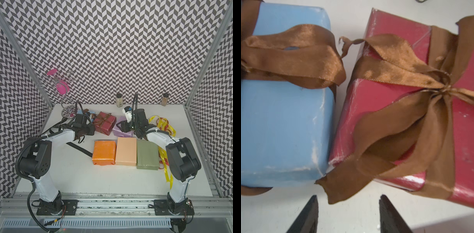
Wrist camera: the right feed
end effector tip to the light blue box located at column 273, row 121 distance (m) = 0.07
